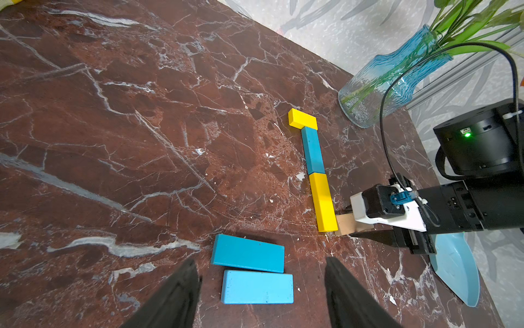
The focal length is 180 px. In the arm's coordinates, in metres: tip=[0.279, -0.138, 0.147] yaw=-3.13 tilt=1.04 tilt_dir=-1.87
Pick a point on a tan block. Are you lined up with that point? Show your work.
Tan block: pixel (344, 223)
Where the gripper would land if it went straight down: (203, 268)
Offset right in the picture: about 0.215 m
Offset up in the picture: about 0.059 m
Picture right, in the arm's axes = (cos(yaw), sin(yaw)) = (cos(-3.13), sin(-3.13)) = (-1.000, -0.012)
Picture up, in the arm's axes = (-sin(yaw), cos(yaw)) = (0.012, -1.000)
Move = offset right * picture right + offset up * picture up = 0.215 * (-1.000, -0.012) + 0.059 * (0.012, -1.000) = (-0.214, -0.062) m
Target = tip + move = (0.279, -0.138) + (-0.214, -0.062) = (0.065, -0.200) m
Distance to move = sqrt((-0.214)^2 + (-0.062)^2) = 0.223 m
Lined up (within 0.02 m)? 0.223 >= 0.02, so no
